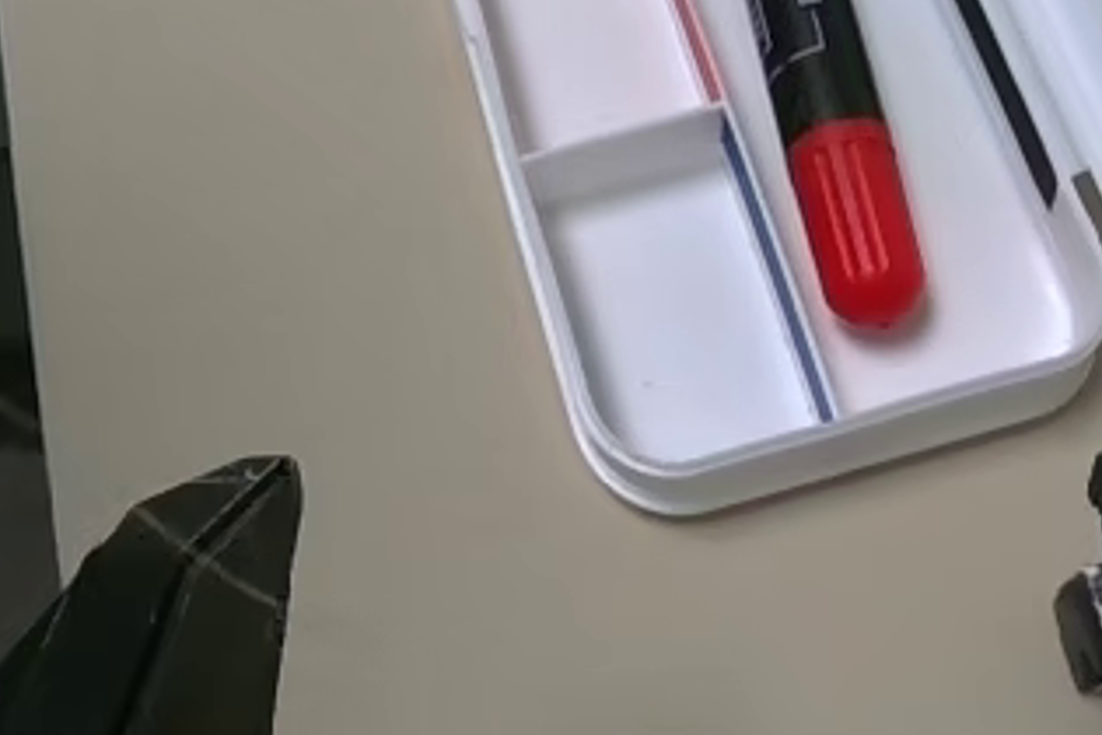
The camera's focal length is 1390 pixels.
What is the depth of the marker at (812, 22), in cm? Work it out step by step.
Physical size: about 1.6 cm
Endpoints: (756, 38), (851, 12)
Size in the image = sqrt((851 - 756)^2 + (38 - 12)^2) = 98 px
Distance from the camera = focal length * physical size / size in the image = 1390 * 1.6 / 98 = 22.7 cm
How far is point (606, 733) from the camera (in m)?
0.204
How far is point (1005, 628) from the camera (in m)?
0.204
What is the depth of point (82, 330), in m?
0.239
